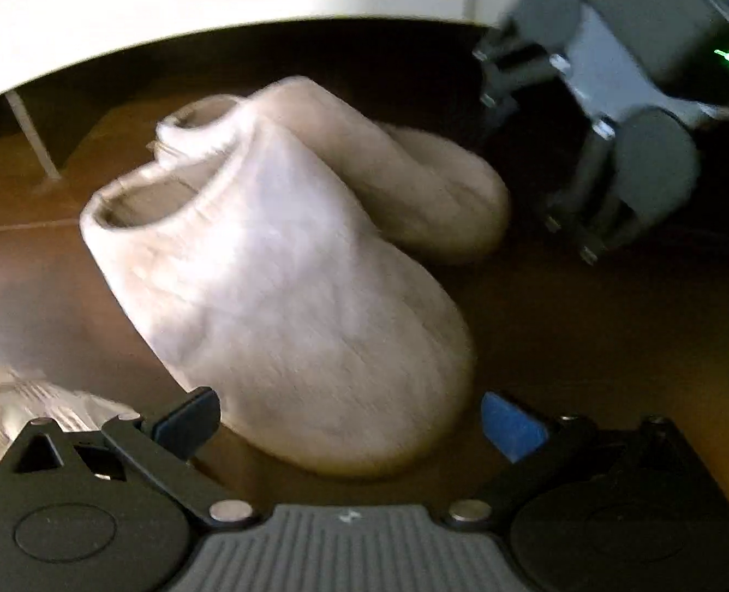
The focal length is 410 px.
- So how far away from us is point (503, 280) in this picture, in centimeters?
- 23.0 cm
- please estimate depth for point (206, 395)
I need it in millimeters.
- 125 mm
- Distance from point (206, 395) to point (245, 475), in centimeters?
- 6.6 cm
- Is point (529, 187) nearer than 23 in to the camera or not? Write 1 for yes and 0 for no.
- 1
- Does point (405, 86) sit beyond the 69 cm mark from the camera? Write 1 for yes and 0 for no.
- 0
